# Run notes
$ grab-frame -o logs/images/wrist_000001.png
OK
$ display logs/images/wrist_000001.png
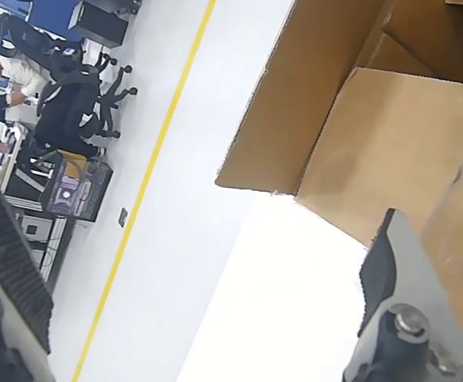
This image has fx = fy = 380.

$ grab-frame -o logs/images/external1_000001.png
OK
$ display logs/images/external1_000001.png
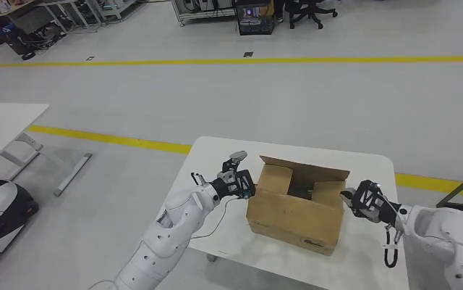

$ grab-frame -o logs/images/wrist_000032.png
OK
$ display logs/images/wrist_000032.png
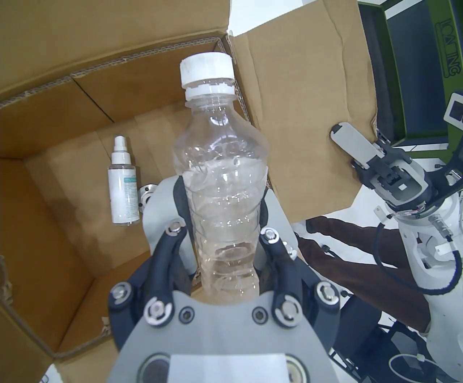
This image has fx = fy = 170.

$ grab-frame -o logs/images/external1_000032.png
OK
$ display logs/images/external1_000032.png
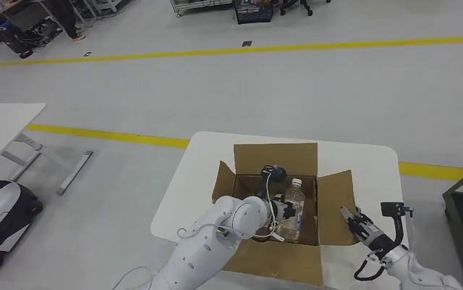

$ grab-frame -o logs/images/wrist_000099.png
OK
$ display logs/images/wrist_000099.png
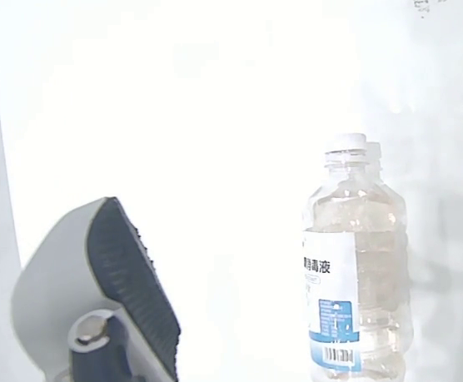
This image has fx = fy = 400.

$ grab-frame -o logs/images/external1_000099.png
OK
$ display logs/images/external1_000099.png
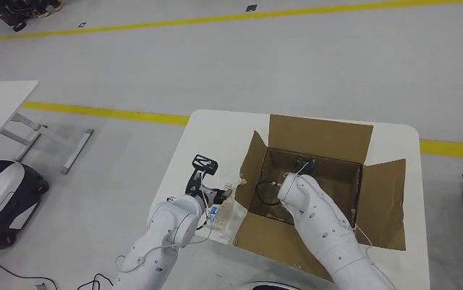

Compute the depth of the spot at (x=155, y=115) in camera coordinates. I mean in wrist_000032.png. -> 0.29 metres
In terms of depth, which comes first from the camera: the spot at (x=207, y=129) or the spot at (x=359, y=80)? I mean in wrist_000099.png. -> the spot at (x=359, y=80)
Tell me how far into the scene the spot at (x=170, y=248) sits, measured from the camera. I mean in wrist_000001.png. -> 1.97 metres
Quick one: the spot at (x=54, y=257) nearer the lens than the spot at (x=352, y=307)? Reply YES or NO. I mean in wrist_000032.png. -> YES
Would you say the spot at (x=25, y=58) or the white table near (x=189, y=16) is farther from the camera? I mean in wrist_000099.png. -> the spot at (x=25, y=58)
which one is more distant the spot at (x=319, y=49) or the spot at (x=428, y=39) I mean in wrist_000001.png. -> the spot at (x=428, y=39)
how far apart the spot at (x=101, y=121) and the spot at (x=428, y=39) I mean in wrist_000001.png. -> 2.97 metres
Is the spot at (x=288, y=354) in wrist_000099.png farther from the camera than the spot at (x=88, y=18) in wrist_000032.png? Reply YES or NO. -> YES
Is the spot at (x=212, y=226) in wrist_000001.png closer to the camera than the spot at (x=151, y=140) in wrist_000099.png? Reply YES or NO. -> NO
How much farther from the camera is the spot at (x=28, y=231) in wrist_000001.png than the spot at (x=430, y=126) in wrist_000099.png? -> 2.93 metres
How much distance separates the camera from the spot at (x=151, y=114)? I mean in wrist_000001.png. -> 2.55 metres
